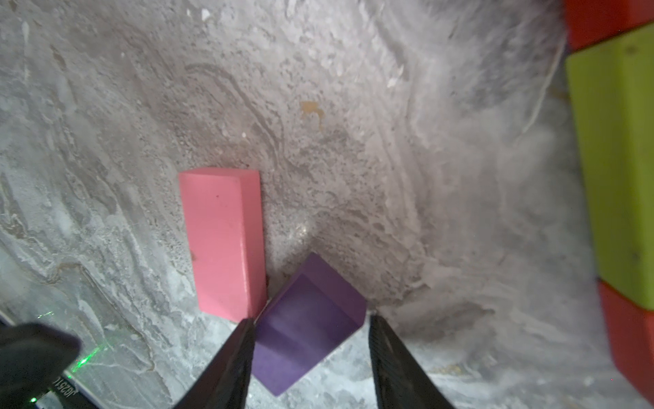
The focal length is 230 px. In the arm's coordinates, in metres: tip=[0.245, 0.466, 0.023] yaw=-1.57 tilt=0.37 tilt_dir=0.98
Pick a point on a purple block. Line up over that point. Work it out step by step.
Purple block: at (307, 319)
Spot straight below the gripper: (315, 332)
Error right in the picture: about 0.000 m
Error up in the picture: about 0.012 m
Picture right, in the arm's axes = (cos(yaw), sin(yaw)) = (cos(-1.57), sin(-1.57)) = (0.001, -1.000)
Picture up, in the arm's axes = (-sin(yaw), cos(yaw)) = (1.000, 0.001)
Move = error right * picture right + error up * picture up = 0.000 * (0.001, -1.000) + 0.012 * (1.000, 0.001) = (0.012, 0.000) m
Goal = tip + move = (0.245, 0.466) + (0.012, 0.000) = (0.257, 0.466) m
Distance to move = sqrt(0.012^2 + 0.000^2) = 0.012 m
Lined up already (within 0.02 m)? 0.012 < 0.02, so yes
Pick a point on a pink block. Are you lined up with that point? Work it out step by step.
Pink block: at (223, 240)
Spot straight below the gripper: (315, 332)
Error right in the picture: about -0.034 m
Error up in the picture: about 0.037 m
Picture right, in the arm's axes = (cos(yaw), sin(yaw)) = (cos(-1.57), sin(-1.57)) = (0.001, -1.000)
Picture up, in the arm's axes = (-sin(yaw), cos(yaw)) = (1.000, 0.001)
Move = error right * picture right + error up * picture up = -0.034 * (0.001, -1.000) + 0.037 * (1.000, 0.001) = (0.037, 0.034) m
Goal = tip + move = (0.245, 0.466) + (0.037, 0.034) = (0.282, 0.500) m
Distance to move = sqrt(0.037^2 + 0.034^2) = 0.050 m
Lined up (within 0.02 m)? 0.050 >= 0.02, so no
